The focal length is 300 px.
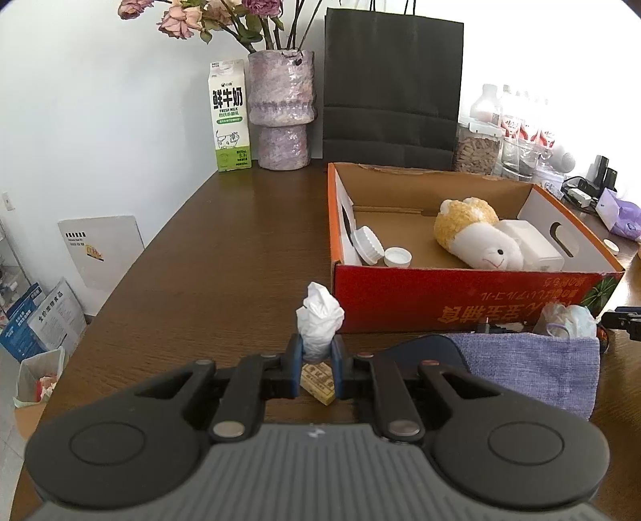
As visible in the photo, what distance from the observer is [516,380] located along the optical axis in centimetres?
14.9

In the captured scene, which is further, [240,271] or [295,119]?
[295,119]

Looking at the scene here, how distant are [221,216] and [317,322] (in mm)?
328

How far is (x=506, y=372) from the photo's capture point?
155mm

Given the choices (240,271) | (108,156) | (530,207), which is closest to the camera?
(240,271)

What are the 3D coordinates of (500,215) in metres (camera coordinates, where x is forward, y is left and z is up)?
(0.408, -0.290, 0.082)

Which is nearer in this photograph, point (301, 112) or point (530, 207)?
point (530, 207)

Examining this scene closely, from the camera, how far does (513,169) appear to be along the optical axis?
49.4 cm

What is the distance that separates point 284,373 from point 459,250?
0.889 feet

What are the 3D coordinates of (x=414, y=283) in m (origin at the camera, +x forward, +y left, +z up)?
(0.204, -0.068, -0.012)

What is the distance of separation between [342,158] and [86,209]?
0.854 meters

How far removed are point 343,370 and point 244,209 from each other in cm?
37.5

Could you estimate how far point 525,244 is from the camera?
280 millimetres

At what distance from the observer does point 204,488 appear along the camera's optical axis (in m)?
0.039

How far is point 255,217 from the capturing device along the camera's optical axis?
0.415m

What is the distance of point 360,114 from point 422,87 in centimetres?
12.8

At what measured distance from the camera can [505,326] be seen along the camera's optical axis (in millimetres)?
232

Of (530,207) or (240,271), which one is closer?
(240,271)

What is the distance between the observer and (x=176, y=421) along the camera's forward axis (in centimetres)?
5.7

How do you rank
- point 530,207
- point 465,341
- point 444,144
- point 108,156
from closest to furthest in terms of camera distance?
point 465,341
point 530,207
point 444,144
point 108,156

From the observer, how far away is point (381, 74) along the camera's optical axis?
0.447m

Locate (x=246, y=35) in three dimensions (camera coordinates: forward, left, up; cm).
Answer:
(39.8, 12.5, 40.8)
